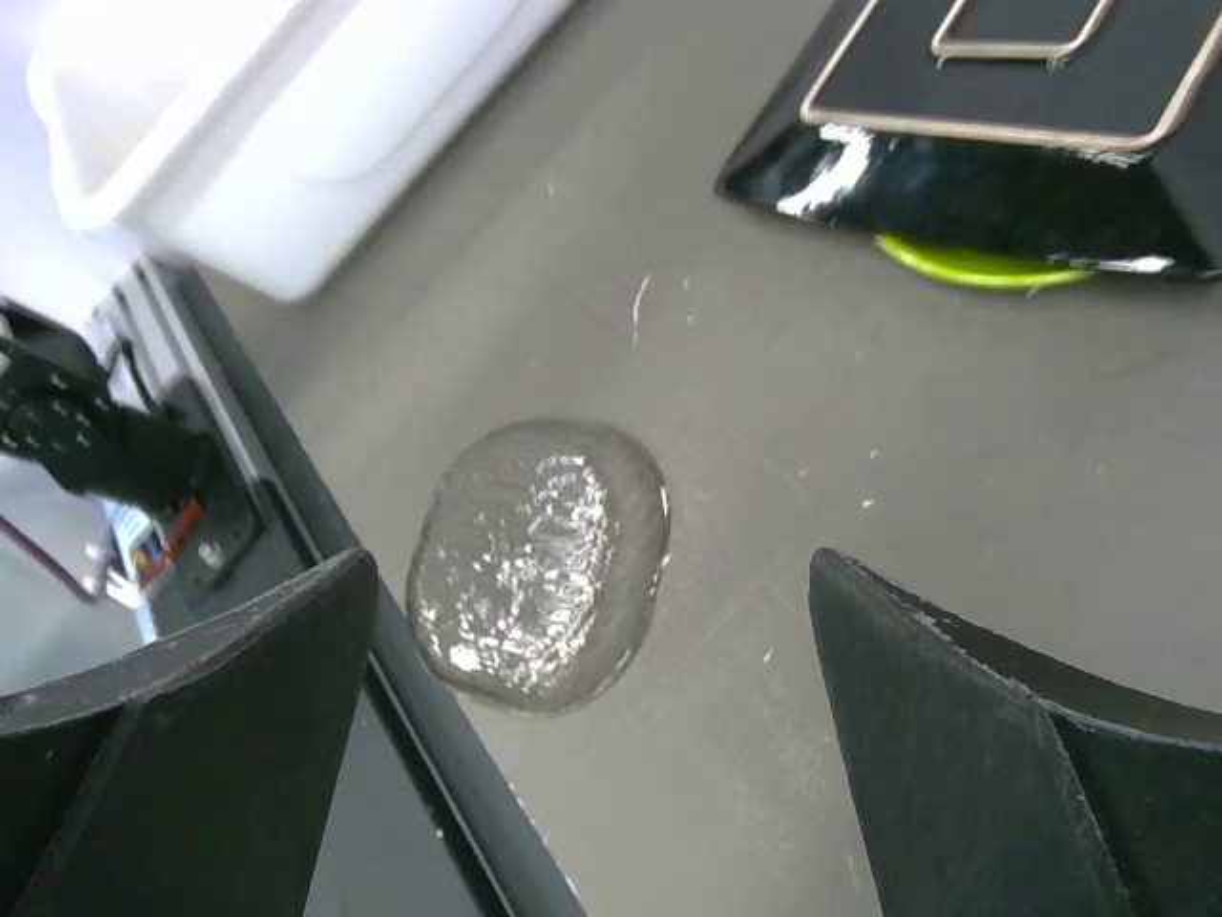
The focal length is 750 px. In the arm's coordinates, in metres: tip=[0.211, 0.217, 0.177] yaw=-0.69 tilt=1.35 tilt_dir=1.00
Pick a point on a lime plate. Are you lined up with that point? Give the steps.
Lime plate: pixel (986, 272)
Spot straight below the gripper: (803, 689)
Offset right in the picture ≈ 0.094 m
Offset up in the picture ≈ 0.147 m
Picture right, in the arm's axes = (cos(yaw), sin(yaw)) = (cos(-0.69), sin(-0.69)) = (0.771, -0.637)
Picture up, in the arm's axes = (-sin(yaw), cos(yaw)) = (0.637, 0.771)
Move = offset right × picture right + offset up × picture up = 0.094 × (0.771, -0.637) + 0.147 × (0.637, 0.771) = (0.166, 0.053) m
New position = tip + move = (0.211, 0.217) + (0.166, 0.053) = (0.377, 0.270) m
Distance to move = √(0.166² + 0.053²) = 0.174 m
Lined up (within 0.02 m)? 0.174 ≥ 0.02, so no
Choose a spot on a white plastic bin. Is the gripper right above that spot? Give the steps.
White plastic bin: pixel (243, 132)
Spot straight below the gripper: (803, 689)
Offset right in the picture ≈ -0.257 m
Offset up in the picture ≈ 0.308 m
Picture right, in the arm's axes = (cos(yaw), sin(yaw)) = (cos(-0.69), sin(-0.69)) = (0.771, -0.637)
Picture up, in the arm's axes = (-sin(yaw), cos(yaw)) = (0.637, 0.771)
Move = offset right × picture right + offset up × picture up = -0.257 × (0.771, -0.637) + 0.308 × (0.637, 0.771) = (-0.002, 0.401) m
New position = tip + move = (0.211, 0.217) + (-0.002, 0.401) = (0.209, 0.618) m
Distance to move = √((-0.002)² + 0.401²) = 0.401 m
Lined up (within 0.02 m)? 0.401 ≥ 0.02, so no
